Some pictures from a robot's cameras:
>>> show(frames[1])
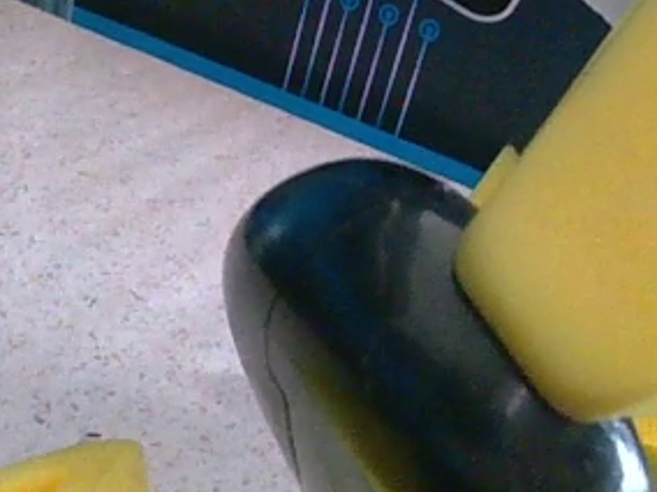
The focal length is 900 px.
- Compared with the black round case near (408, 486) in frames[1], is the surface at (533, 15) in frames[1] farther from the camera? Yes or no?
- Yes.
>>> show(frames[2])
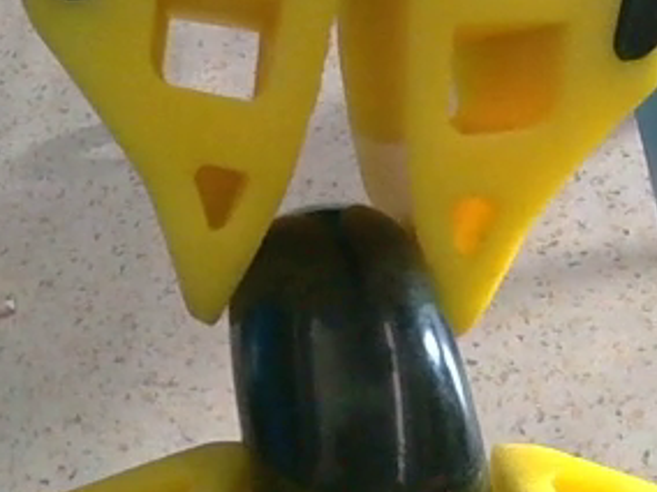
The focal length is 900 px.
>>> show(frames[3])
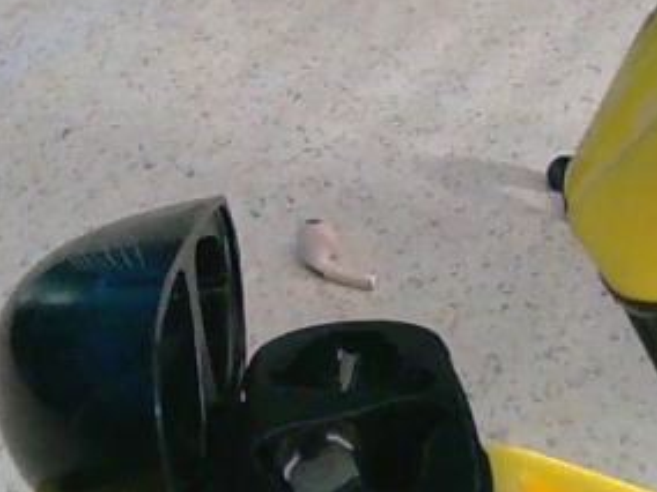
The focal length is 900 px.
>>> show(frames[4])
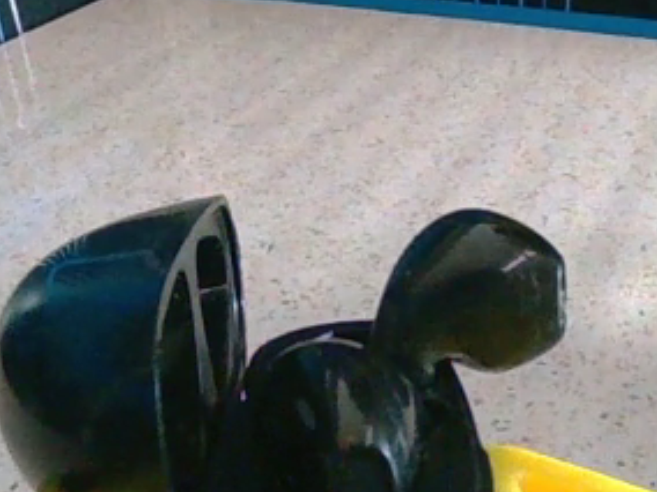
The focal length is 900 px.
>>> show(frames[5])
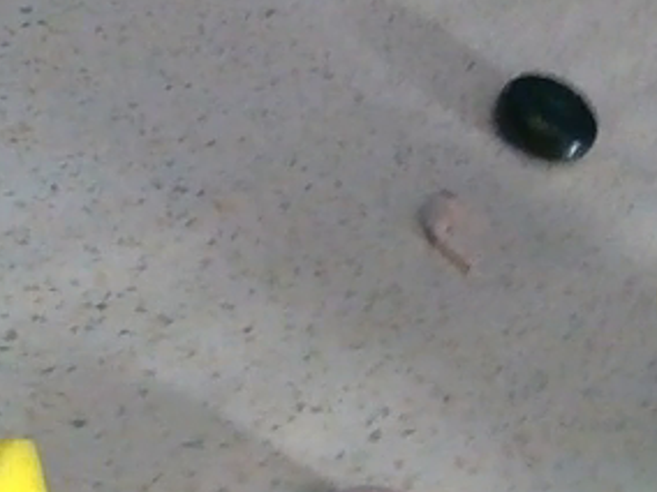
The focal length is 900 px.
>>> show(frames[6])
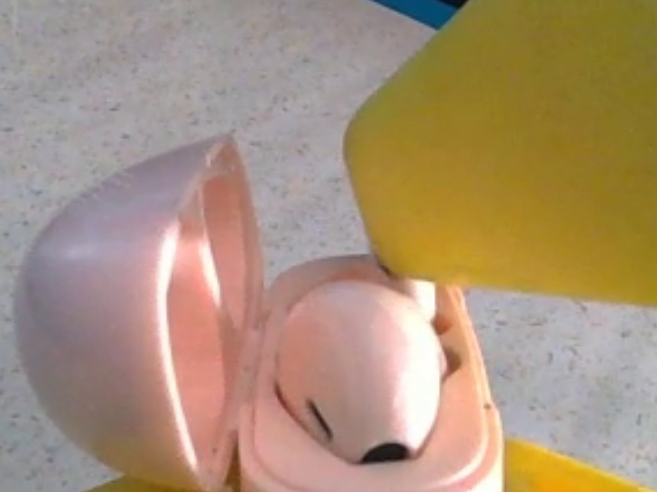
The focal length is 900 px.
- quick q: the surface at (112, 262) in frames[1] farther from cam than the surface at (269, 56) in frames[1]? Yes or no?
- No.
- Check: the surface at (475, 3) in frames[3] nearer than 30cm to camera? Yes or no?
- No.
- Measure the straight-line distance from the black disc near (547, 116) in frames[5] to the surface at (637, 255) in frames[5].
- 7.3cm.
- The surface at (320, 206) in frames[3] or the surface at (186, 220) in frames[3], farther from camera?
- The surface at (320, 206) in frames[3].
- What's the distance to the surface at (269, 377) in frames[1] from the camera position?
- 7.8cm.
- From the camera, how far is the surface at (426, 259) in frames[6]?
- 7.8cm.
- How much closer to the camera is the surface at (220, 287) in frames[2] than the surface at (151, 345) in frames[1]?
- 35.7cm.
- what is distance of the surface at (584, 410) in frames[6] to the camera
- 39.3cm.
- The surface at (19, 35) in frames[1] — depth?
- 72.8cm.
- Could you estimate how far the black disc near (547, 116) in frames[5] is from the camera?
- 40.3cm.
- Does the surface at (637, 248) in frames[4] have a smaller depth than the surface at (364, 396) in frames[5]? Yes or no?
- No.
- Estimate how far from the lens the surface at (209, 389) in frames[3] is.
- 8.0cm.
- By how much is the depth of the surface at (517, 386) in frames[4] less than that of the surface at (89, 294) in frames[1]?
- 14.1cm.
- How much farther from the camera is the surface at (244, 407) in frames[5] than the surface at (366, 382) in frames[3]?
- 19.8cm.
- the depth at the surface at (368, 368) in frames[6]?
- 6.7cm.
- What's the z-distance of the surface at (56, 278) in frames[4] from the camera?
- 6.7cm.
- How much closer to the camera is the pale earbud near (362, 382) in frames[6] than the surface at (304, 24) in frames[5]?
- 35.0cm.
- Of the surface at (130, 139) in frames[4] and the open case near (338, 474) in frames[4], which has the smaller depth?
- The open case near (338, 474) in frames[4].
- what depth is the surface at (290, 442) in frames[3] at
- 7.5cm.
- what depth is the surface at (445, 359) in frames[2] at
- 7.8cm.
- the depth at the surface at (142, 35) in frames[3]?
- 44.8cm.
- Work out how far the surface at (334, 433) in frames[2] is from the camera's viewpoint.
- 7.3cm.
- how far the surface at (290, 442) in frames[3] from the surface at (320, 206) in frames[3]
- 27.7cm.
